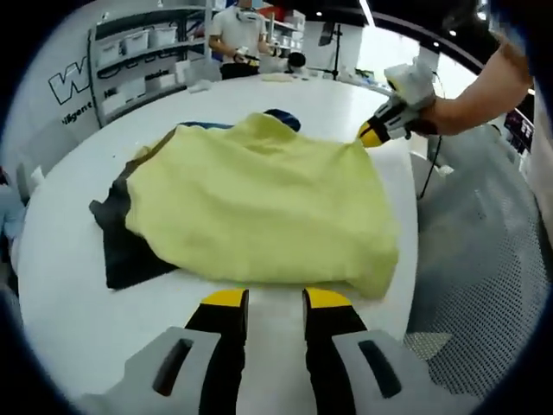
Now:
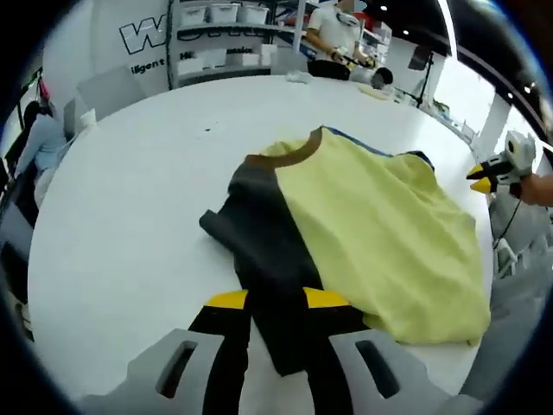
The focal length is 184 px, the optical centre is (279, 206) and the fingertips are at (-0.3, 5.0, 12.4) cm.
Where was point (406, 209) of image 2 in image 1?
[241, 166]
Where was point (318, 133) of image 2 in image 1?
[174, 130]
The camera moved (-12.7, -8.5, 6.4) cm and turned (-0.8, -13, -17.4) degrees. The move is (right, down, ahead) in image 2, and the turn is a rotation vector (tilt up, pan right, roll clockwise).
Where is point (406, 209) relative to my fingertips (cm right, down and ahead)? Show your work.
Same point in image 1: (241, 166)
Lens distortion: too large to triangulate
Estimated depth ≈ 17.9 cm
Right of the camera ≈ 14.9 cm
Down from the camera ≈ 0.3 cm
From the fingertips = (right, down, depth) − fingertips = (14.9, 0.3, 17.9) − (-0.3, 5.0, 12.4) = (15.2, -4.7, 5.5) cm
Between the fingers? no
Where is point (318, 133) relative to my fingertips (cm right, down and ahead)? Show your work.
Same point in image 1: (174, 130)
Lens distortion: too large to triangulate
Estimated depth ≈ 26.4 cm
Right of the camera ≈ 6.0 cm
Down from the camera ≈ -11.3 cm
From the fingertips = (right, down, depth) − fingertips = (6.0, -11.3, 26.4) − (-0.3, 5.0, 12.4) = (6.3, -16.3, 14.0) cm
Between the fingers? no
